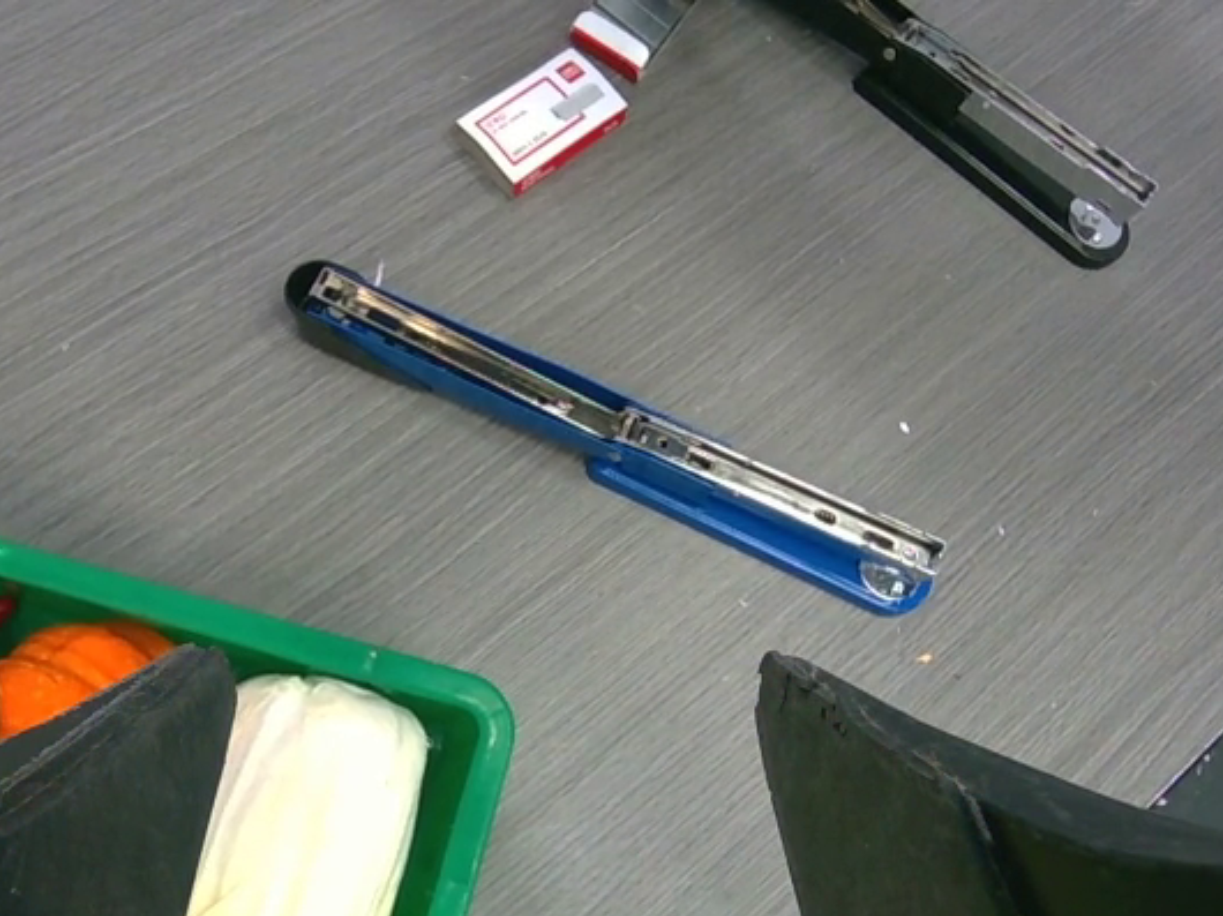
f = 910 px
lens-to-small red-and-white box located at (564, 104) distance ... 39.7 centimetres.
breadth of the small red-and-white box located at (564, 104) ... 4.2 centimetres.
